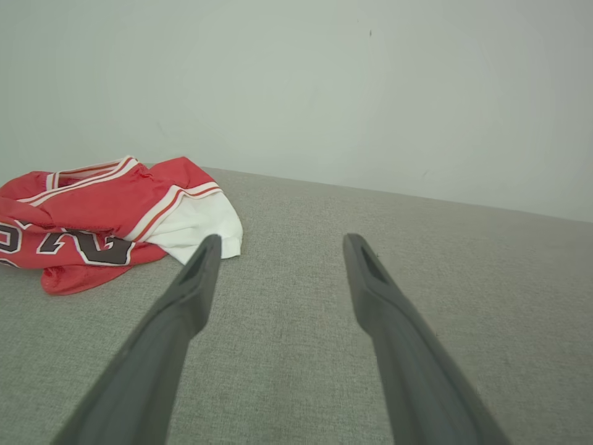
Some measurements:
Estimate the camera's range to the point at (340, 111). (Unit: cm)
The camera is 62.4 centimetres from the point at (340, 111).
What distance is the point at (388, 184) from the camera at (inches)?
About 27.3 inches from the camera.
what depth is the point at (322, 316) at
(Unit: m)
It's 0.243 metres away.
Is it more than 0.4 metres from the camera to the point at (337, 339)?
no
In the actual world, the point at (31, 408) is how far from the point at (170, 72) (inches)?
I'd say 23.9 inches.
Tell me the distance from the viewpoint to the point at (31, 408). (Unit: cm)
I'd estimate 16.3 centimetres.
